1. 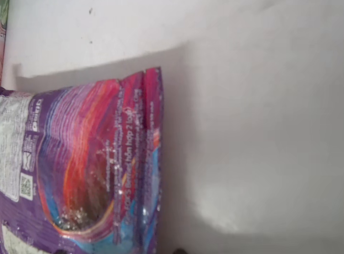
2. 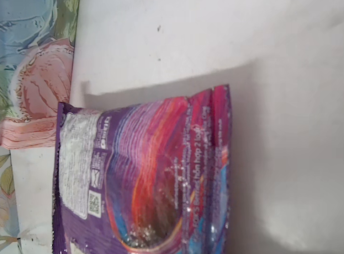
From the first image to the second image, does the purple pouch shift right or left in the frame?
right
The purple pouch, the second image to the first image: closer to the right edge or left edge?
left edge
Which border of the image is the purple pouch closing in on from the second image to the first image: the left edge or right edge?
left edge
